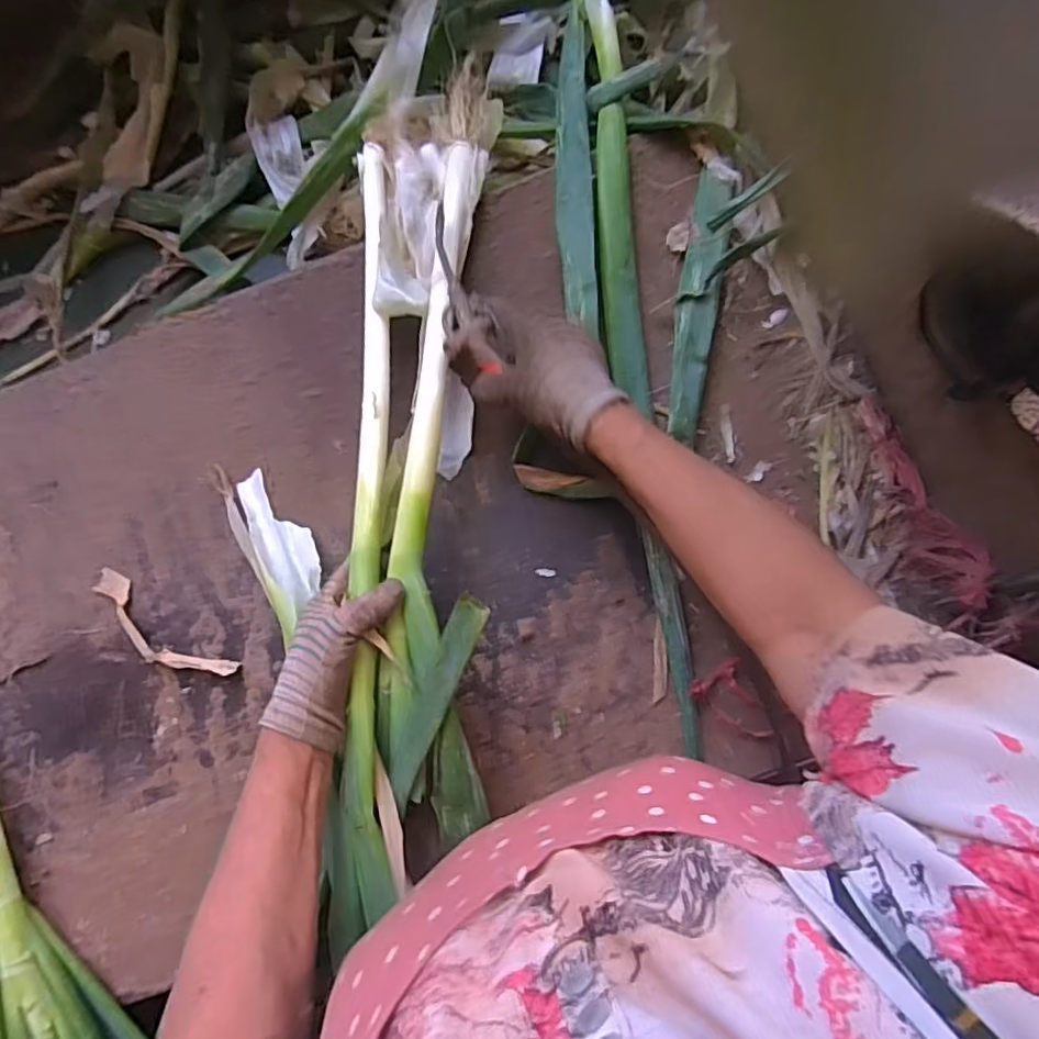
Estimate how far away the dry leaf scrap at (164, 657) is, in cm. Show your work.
Edges: (100, 572), (235, 674)
Actual size ≈ 16.4 cm
Size in pixels = √((235 - 100)² + (674 - 572)²) = 169 px
Focal length ≈ 650 px
Depth = focal length × actual size / size in pixels = 650 × 16.4 / 169 = 63.1 cm
